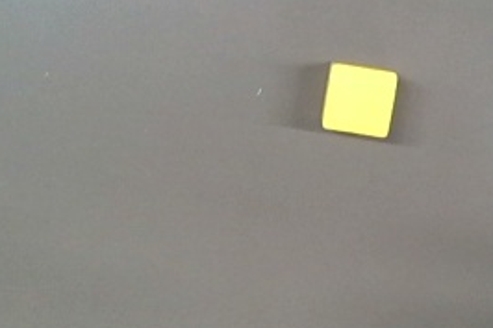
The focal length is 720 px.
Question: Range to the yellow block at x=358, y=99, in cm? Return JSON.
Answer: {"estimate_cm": 54}

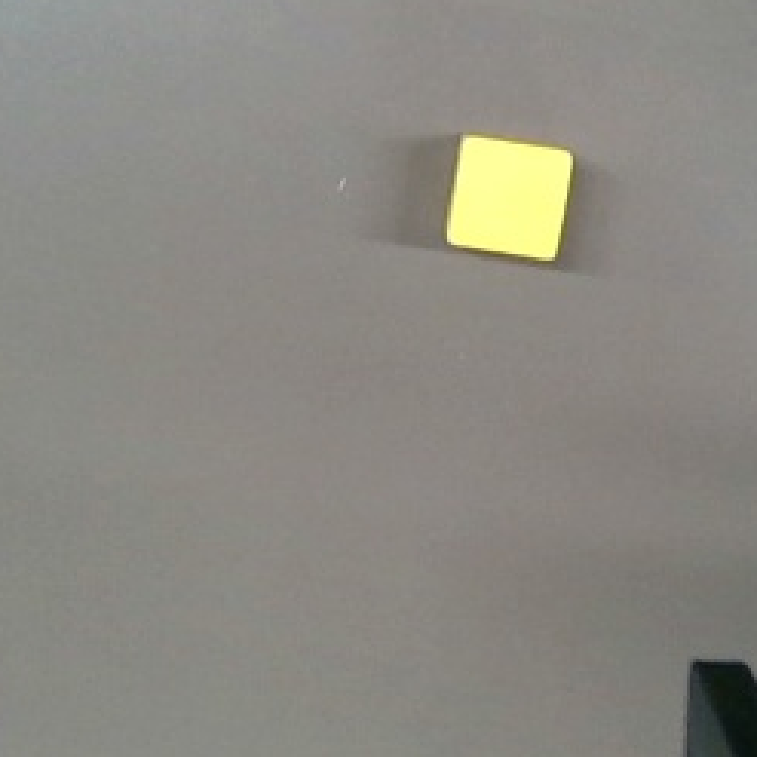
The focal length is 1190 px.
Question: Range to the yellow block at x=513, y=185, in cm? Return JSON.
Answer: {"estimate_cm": 53}

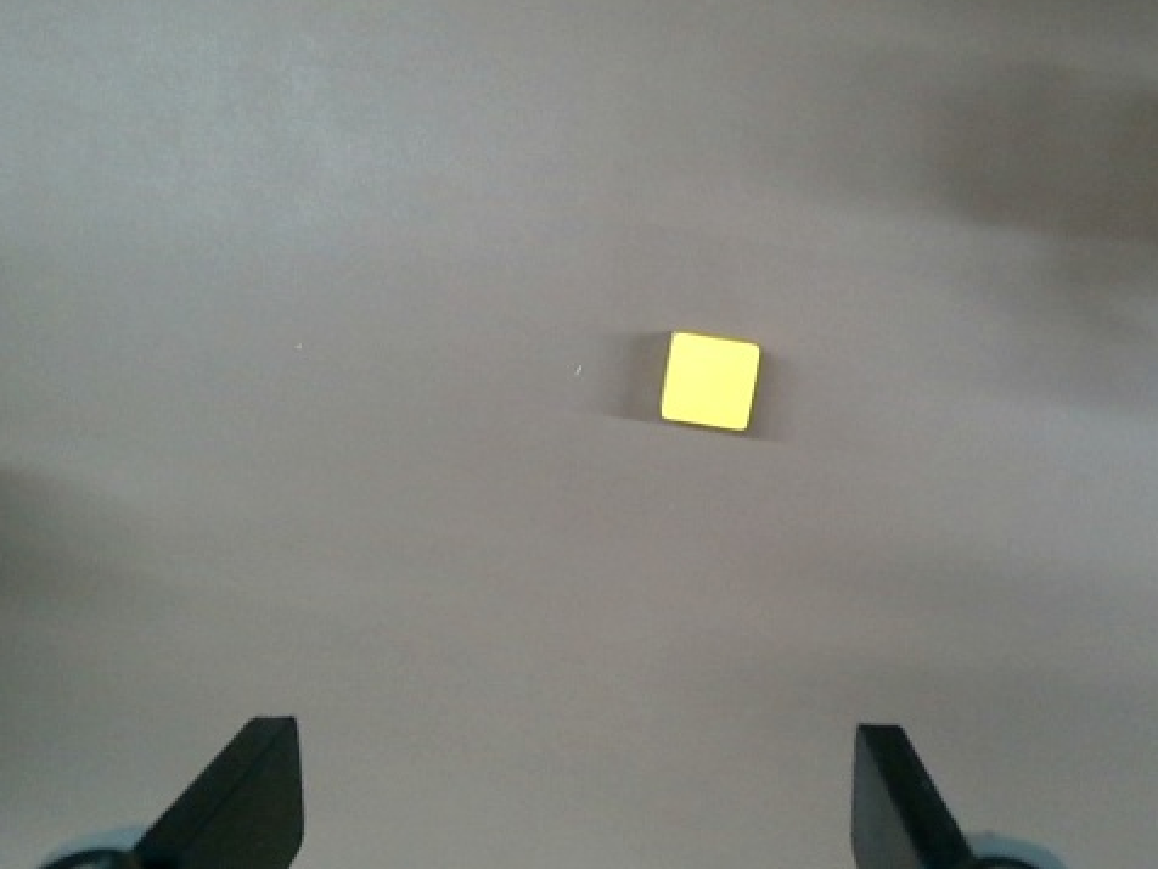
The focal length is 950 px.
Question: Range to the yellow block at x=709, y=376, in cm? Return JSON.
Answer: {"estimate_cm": 54}

